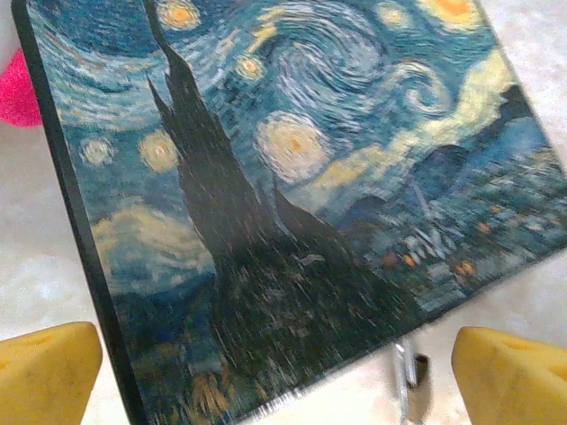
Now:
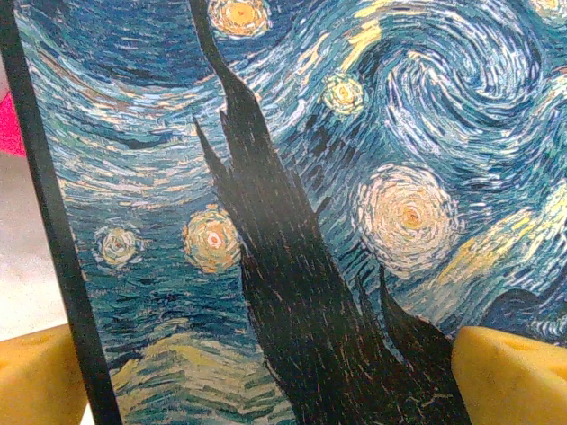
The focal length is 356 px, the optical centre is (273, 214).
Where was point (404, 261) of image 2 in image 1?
[290, 172]
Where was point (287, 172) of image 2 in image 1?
[210, 113]
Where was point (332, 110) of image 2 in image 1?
[241, 76]
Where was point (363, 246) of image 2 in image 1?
[261, 161]
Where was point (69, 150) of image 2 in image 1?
[64, 92]
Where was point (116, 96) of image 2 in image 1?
[95, 61]
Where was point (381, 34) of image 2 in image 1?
[275, 31]
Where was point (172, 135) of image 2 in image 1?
[132, 86]
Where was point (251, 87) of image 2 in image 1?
[186, 60]
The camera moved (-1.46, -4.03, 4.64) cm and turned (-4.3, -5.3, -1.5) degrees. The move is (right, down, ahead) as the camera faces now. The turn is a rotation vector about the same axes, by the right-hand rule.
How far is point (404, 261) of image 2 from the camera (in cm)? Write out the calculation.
Match in image 1: (290, 172)
Lens distortion: small
Without the rotation = (290, 172) rotated by (4.3, 5.3, 1.5) degrees = (325, 145)
Shift in y = 145 − 261 = -116 px
Pixels from centre = 145 − 214 = -69 px
Depth = (focal length × move down − pixels from centre × move ahead) / shift = (356 × (-4.03) − (-69) × 4.64) / (-116) = (-1434.68 − (-320.16)) / (-116) = -1114.52 / (-116) = 9.6 cm
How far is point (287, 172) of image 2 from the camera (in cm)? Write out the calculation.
Match in image 1: (210, 113)
Lens distortion: small
Without the rotation = (210, 113) rotated by (4.3, 5.3, 1.5) degrees = (245, 84)
Shift in y = 84 − 172 = -88 px
Pixels from centre = 84 − 214 = -130 px
Depth = (focal length × move down − pixels from centre × move ahead) / shift = (356 × (-4.03) − (-130) × 4.64) / (-88) = (-1434.68 − (-603.2)) / (-88) = -831.48 / (-88) = 9.4 cm
